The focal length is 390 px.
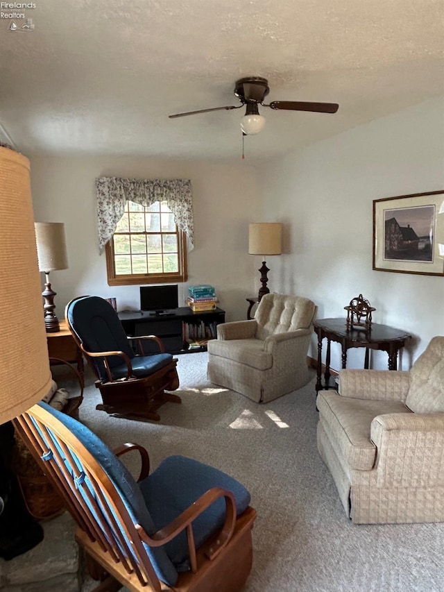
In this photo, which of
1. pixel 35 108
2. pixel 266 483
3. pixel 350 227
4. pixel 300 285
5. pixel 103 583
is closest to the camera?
pixel 103 583

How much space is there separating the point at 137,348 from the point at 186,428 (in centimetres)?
194

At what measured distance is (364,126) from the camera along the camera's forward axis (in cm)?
370

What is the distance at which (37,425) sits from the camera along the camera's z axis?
1.34 metres

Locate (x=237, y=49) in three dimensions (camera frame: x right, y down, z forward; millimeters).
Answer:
(87, -1368, 2141)

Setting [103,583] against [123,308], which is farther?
[123,308]

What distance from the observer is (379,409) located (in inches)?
97.4

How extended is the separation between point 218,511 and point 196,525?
11 cm

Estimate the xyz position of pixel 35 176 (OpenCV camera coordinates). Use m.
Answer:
(-2.32, -1.48, 4.79)

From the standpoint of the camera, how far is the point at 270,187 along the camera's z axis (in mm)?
5418

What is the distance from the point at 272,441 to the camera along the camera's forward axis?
3000mm

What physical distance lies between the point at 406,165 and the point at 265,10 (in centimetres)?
207

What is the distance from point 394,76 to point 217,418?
291 centimetres

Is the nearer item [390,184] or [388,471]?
[388,471]

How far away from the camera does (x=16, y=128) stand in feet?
11.6

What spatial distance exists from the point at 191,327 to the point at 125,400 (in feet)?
6.46

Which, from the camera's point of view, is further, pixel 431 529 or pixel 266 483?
pixel 266 483

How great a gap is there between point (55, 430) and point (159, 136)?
3.41m

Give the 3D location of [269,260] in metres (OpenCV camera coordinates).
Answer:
(0.69, -0.52, 5.62)

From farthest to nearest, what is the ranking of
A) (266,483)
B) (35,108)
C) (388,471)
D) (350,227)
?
(350,227) → (35,108) → (266,483) → (388,471)

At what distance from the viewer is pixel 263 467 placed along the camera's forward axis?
8.74 ft

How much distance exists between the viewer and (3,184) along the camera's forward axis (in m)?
0.56

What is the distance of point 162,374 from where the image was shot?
3.48 meters
